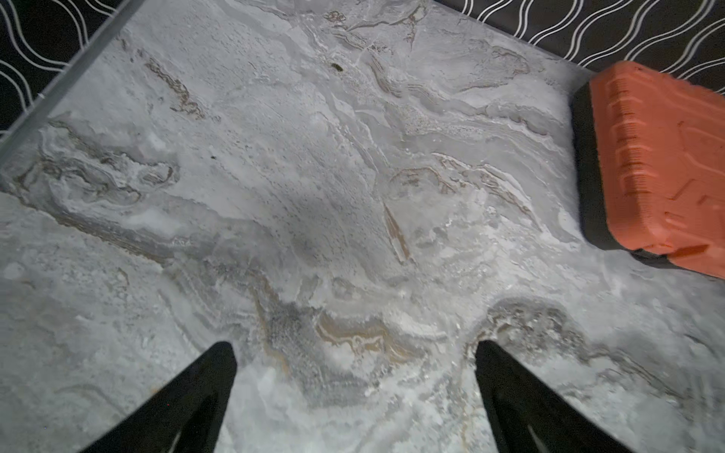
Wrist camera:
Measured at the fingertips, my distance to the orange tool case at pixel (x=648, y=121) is 34cm.
